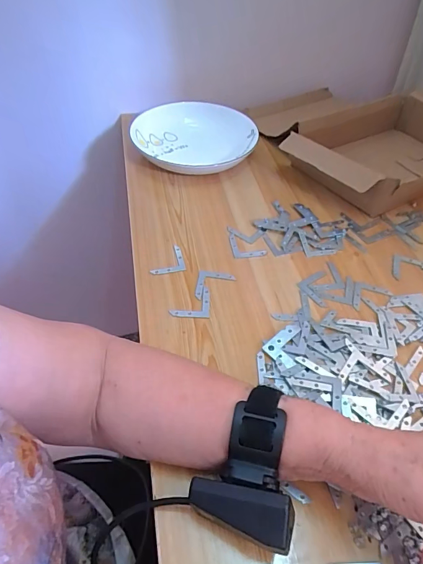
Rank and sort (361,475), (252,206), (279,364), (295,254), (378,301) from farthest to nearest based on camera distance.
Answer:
1. (252,206)
2. (295,254)
3. (378,301)
4. (279,364)
5. (361,475)

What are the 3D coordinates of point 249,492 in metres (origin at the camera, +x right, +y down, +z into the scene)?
(0.025, 0.140, 0.252)

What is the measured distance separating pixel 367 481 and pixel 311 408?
5.3cm

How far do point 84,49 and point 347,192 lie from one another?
2.059 feet

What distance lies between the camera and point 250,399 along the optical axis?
0.892 feet

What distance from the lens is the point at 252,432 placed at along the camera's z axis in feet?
0.842

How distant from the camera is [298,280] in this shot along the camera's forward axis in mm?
451

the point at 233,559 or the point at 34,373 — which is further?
the point at 233,559

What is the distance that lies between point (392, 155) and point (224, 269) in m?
0.435

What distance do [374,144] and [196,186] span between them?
37.7 cm

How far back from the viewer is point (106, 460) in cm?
51.2

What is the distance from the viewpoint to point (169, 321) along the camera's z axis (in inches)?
15.77

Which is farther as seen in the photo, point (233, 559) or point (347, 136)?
point (347, 136)

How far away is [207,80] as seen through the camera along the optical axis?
2.515 ft

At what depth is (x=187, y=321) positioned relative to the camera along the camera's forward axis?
0.401m

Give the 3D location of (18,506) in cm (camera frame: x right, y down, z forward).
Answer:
(-9.4, 10.9, 18.4)

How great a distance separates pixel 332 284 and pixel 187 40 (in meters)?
0.419

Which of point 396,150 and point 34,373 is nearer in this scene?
point 34,373

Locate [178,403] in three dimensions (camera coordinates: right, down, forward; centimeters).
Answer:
(-2.4, 8.8, 27.2)

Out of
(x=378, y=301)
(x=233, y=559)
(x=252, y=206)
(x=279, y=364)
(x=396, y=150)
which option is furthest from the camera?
(x=396, y=150)

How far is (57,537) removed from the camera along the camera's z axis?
19.9 cm

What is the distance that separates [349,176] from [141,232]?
0.960ft

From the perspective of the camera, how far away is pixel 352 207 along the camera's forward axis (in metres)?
0.545
